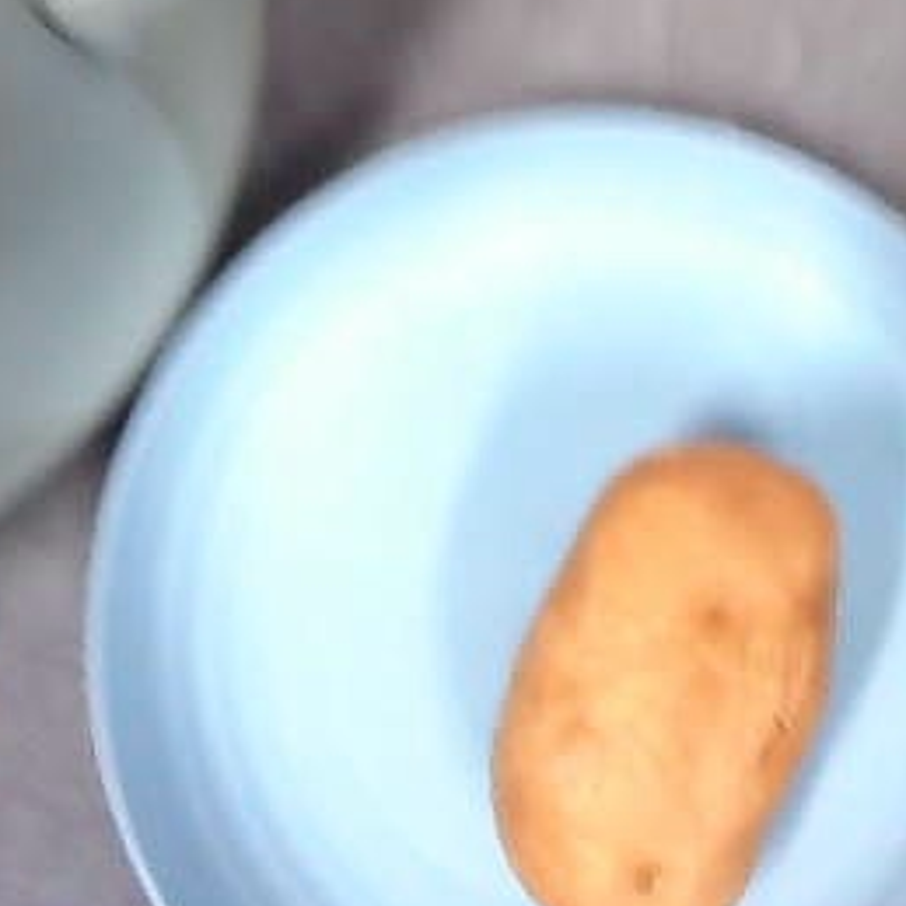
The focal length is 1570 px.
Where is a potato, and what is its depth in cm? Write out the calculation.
Pixel: (673, 669)
Opposite edges: (533, 633), (802, 751)
Apparent size = √((802 − 533)² + (751 − 633)²) = 294 px
Actual size ≈ 5.2 cm
Depth = focal length × actual size / apparent size = 1570 × 5.2 / 294 = 27.8 cm
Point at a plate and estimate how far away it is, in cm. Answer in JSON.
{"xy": [376, 435], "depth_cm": 34.7}
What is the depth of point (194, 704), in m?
0.33
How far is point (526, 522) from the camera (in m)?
0.34
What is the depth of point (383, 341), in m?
0.35
